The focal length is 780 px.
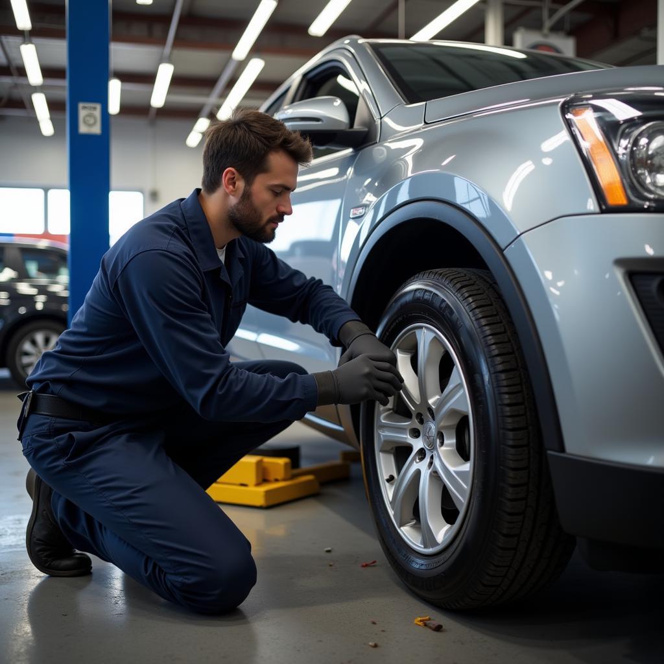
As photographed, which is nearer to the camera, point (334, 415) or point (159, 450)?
point (159, 450)

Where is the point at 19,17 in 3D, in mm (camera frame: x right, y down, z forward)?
(-3521, -3543, 8797)

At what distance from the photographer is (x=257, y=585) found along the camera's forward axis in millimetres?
1980

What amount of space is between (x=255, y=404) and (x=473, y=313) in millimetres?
544

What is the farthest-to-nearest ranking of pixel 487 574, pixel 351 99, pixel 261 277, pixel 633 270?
pixel 351 99, pixel 261 277, pixel 487 574, pixel 633 270

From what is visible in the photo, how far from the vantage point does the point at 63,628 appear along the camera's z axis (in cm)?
169

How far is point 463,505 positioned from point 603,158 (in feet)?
2.39

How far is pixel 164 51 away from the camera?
12109mm

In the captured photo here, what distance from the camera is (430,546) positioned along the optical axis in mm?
1734

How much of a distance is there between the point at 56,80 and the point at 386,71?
42.4ft

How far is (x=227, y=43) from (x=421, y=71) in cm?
1012

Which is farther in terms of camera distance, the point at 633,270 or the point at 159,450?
the point at 159,450

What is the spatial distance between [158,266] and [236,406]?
365 millimetres

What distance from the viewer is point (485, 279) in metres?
1.66

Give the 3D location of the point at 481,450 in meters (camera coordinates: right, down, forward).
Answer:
(0.29, 0.23, 1.54)

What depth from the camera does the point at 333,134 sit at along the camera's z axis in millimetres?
2250

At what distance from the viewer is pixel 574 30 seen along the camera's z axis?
37.4 feet

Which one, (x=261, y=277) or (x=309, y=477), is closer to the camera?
(x=261, y=277)

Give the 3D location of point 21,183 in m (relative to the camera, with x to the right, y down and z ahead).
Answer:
(-6.35, -3.05, 15.96)

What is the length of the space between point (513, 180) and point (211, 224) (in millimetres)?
847

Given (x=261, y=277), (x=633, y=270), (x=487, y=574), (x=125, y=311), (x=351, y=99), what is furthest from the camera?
(x=351, y=99)

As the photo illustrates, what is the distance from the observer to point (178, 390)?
183 cm

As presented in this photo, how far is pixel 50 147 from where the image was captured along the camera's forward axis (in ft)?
53.3
